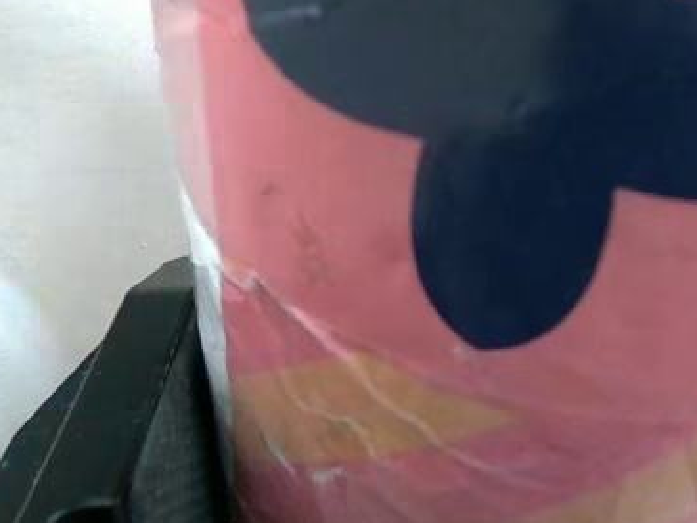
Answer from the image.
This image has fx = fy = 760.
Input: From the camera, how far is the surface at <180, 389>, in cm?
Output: 6.9
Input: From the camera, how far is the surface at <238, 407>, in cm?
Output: 6.4
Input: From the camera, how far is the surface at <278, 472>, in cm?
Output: 6.4
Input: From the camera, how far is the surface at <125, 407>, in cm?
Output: 6.5
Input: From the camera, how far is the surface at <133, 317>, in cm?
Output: 7.1
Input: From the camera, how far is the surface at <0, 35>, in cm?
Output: 17.3
